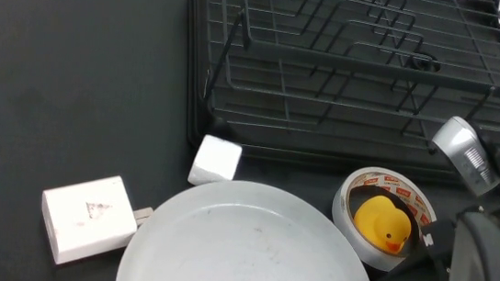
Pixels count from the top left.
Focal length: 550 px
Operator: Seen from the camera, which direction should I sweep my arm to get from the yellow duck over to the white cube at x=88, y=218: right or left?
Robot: left
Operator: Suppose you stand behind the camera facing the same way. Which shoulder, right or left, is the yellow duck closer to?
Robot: right
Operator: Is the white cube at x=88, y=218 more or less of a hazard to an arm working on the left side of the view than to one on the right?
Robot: more
